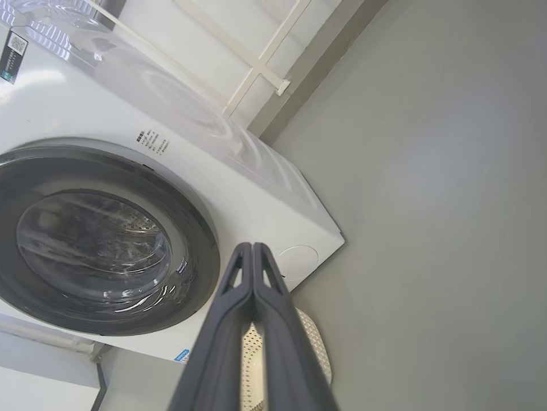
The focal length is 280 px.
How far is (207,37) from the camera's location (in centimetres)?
105.5

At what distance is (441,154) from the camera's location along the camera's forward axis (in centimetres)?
57.5

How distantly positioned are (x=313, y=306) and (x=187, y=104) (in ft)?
1.723

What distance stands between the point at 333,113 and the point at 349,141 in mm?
194

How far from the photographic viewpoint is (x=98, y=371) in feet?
5.212

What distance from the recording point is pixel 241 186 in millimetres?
499

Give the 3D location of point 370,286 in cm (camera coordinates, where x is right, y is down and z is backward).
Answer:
(18.4, 15.5, -56.1)

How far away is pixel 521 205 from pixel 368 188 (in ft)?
0.955

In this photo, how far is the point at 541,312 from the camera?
14.02 inches

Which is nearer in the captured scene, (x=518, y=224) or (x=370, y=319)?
(x=518, y=224)

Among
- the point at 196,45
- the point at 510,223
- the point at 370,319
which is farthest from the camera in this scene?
the point at 196,45

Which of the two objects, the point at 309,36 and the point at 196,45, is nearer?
the point at 196,45

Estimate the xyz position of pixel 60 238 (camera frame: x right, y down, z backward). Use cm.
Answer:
(-41.9, 6.5, -50.6)

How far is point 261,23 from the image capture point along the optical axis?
43.24 inches

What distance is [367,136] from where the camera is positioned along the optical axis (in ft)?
2.562

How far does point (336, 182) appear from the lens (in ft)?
2.580

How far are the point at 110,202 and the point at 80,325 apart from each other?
0.320 metres

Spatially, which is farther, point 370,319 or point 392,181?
point 392,181

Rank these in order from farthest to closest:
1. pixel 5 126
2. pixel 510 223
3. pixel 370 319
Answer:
1. pixel 370 319
2. pixel 510 223
3. pixel 5 126

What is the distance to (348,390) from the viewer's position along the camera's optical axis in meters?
0.495

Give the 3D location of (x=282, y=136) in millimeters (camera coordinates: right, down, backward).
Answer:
(38, -297, -1222)

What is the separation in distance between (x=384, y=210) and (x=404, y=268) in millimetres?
138

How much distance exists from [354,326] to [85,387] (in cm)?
167.8
